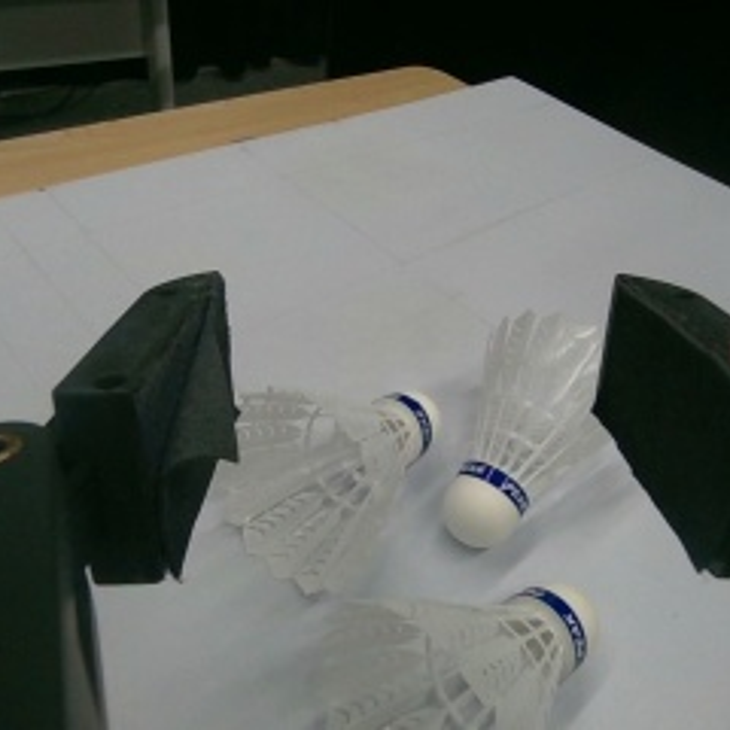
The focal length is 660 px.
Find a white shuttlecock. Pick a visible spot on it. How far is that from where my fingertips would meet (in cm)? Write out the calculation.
Where the fingertips would meet: at (413, 337), depth ≈ 10.8 cm
White shuttlecock: at (542, 433), depth ≈ 22.0 cm
Ahead = object depth - fingertip depth = 22.0 - 10.8 = 11.2 cm
Right of the fingertips ≈ 4.8 cm
Down from the fingertips ≈ 2.7 cm
Distance = sqrt(ahead^2 + right^2 + down^2) = sqrt(11.2^2 + 4.8^2 + 2.7^2) = 12.5 cm
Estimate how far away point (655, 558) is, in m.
0.232
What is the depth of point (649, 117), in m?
0.687
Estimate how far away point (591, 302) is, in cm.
34.4
